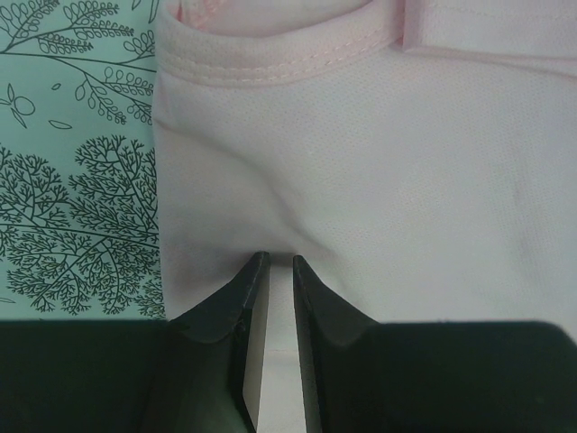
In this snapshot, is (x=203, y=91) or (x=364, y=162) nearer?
(x=203, y=91)

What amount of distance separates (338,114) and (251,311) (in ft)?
0.249

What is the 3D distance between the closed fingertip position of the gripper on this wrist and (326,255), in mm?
22

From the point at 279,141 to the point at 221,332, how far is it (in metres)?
0.075

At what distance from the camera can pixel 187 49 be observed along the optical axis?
10.4cm

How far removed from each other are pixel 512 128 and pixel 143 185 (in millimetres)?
146

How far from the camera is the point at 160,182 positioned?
0.128 metres

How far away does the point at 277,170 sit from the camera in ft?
0.429

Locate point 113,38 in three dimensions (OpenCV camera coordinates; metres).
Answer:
(-0.050, -0.054, 0.104)

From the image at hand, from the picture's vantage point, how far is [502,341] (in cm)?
3.1

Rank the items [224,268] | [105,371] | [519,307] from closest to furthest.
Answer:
[105,371], [224,268], [519,307]

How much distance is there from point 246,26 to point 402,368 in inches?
4.30

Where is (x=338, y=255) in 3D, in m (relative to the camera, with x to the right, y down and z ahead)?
(0.025, 0.016, 0.156)

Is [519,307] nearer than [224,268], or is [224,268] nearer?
[224,268]

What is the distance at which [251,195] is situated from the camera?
0.137 m

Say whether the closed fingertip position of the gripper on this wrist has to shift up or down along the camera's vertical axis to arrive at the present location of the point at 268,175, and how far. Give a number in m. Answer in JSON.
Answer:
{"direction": "up", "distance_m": 0.034}

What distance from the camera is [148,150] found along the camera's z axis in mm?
122

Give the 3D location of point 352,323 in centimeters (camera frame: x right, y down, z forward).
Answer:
(1.5, 2.2, 7.6)

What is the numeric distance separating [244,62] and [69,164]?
6.9cm

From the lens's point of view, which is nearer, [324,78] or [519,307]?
[324,78]

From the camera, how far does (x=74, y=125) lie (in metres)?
0.114

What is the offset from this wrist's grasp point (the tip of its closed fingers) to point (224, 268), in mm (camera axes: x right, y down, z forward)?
(-23, 3, 5)

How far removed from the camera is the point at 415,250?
16.2 centimetres

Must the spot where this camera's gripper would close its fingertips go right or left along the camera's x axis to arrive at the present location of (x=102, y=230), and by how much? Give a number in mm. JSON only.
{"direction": "left", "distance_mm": 67}

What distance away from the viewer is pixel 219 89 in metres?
0.113

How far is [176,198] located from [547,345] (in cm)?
12.1

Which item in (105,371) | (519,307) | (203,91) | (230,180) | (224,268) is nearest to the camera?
(105,371)
